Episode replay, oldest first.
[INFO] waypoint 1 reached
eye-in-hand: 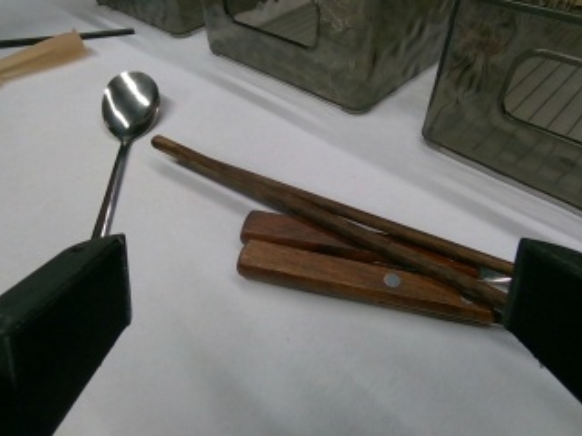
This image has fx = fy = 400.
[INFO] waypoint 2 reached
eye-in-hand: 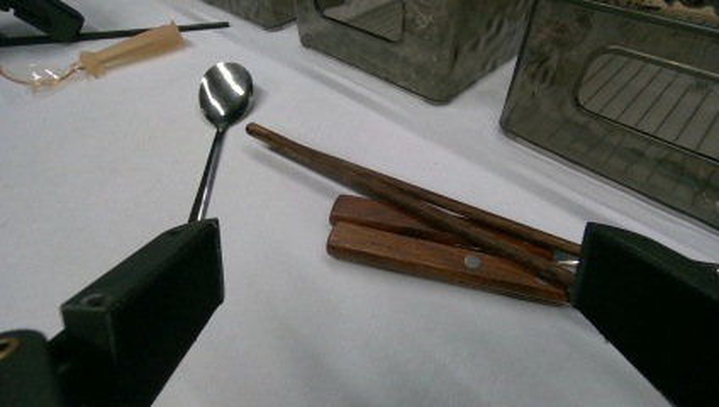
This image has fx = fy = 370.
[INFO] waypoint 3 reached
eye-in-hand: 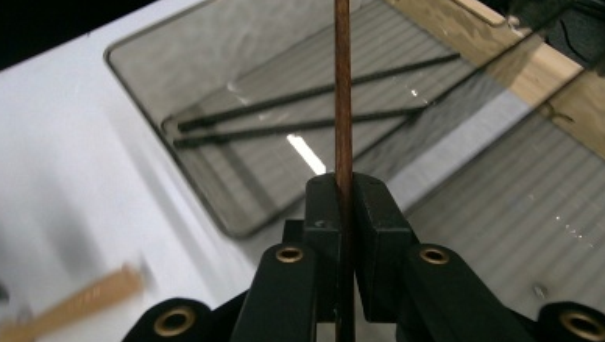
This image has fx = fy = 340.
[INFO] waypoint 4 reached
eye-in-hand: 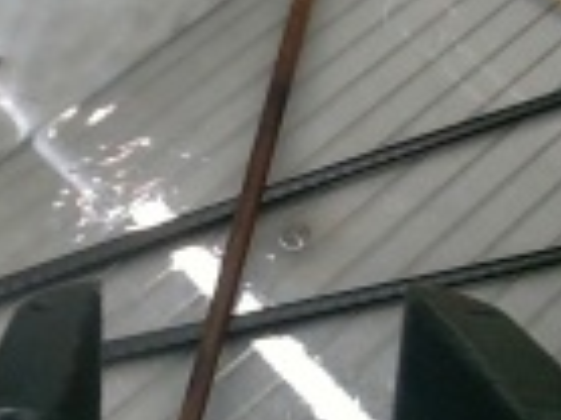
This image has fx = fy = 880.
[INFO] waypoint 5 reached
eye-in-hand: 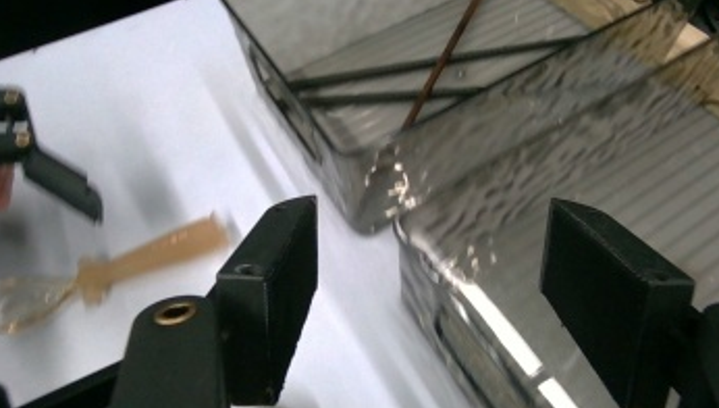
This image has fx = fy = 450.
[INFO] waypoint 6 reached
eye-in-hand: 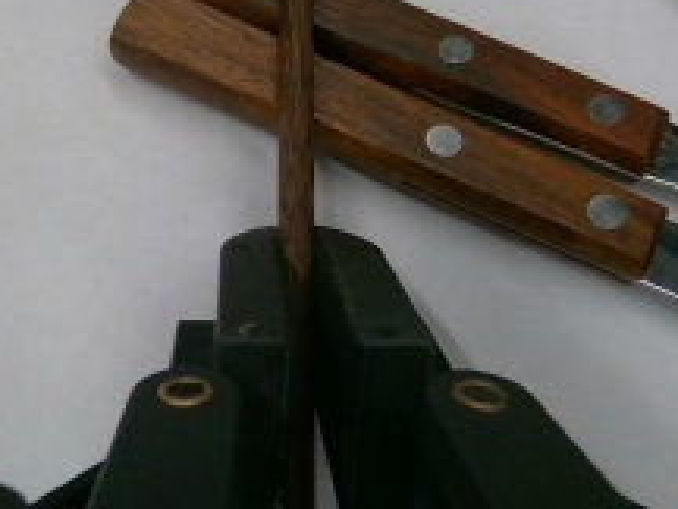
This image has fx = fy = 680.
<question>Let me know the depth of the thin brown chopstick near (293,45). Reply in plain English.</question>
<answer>Roughly 11.6cm.</answer>
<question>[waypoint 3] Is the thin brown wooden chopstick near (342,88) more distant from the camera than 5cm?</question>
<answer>yes</answer>
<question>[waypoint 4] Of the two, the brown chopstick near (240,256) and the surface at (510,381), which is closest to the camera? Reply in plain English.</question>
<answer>The surface at (510,381), it seems.</answer>
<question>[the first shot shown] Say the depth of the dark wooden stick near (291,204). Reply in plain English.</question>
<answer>Around 17.7cm.</answer>
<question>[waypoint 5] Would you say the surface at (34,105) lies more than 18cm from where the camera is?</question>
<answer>yes</answer>
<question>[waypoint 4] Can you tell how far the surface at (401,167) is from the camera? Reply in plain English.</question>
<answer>It's roughly 24.6cm from the lens.</answer>
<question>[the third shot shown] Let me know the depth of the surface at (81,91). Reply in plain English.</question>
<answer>Approximately 29.8cm.</answer>
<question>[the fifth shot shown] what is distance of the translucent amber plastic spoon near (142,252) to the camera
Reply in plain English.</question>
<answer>Its depth is about 25.3cm.</answer>
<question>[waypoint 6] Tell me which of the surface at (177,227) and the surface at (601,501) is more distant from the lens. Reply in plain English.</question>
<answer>The surface at (177,227) lies farther out.</answer>
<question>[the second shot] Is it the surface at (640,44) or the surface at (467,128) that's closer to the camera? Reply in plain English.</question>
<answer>Going with the surface at (640,44).</answer>
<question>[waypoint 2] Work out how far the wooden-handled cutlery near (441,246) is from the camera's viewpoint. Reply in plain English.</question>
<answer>15.5cm, roughly.</answer>
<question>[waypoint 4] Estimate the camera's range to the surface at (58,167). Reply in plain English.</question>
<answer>24.3cm from the camera.</answer>
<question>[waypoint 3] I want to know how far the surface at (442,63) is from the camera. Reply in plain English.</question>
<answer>The depth is 28.8cm.</answer>
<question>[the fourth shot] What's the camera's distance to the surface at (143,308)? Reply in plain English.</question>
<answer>It's about 22.2cm away.</answer>
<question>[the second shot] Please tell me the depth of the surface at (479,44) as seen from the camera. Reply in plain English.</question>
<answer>The surface at (479,44) sits about 22.9cm away.</answer>
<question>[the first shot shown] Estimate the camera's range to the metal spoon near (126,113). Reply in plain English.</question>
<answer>About 23.7cm from the camera.</answer>
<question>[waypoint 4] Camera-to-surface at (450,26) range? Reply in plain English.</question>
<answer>That's 27.2cm.</answer>
